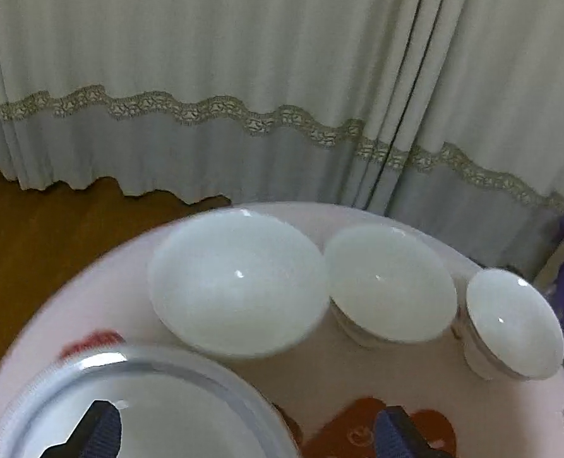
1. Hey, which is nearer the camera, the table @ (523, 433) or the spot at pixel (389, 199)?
The table @ (523, 433)
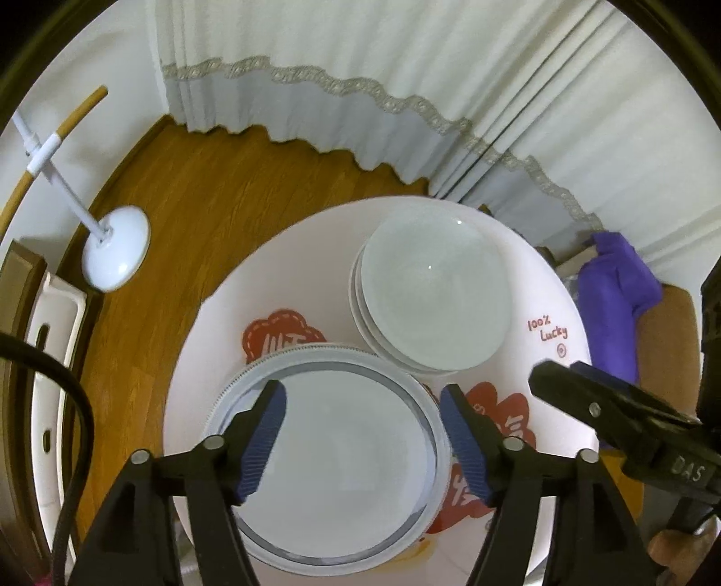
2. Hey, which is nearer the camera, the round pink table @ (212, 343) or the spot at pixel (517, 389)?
The round pink table @ (212, 343)
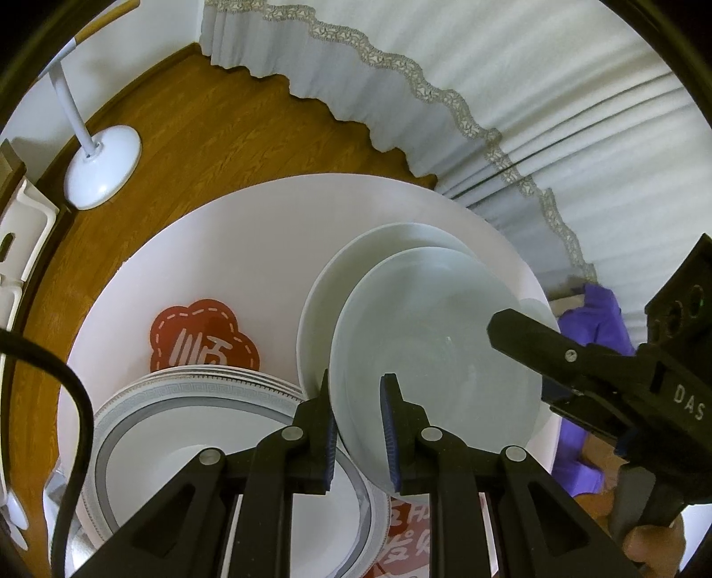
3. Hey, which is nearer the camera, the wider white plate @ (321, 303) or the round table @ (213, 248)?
The wider white plate
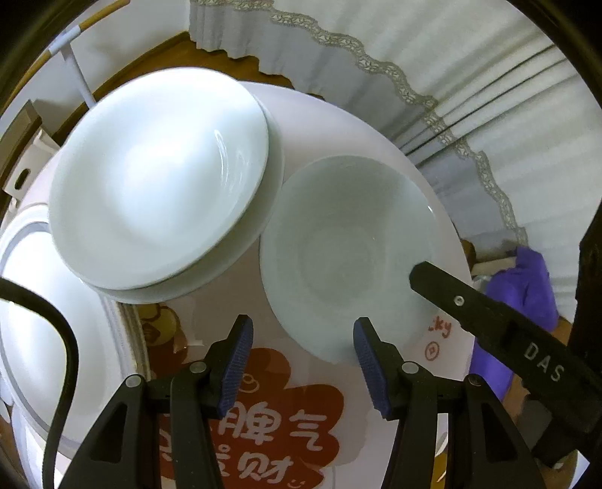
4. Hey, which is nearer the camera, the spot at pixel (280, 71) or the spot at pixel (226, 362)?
The spot at pixel (226, 362)
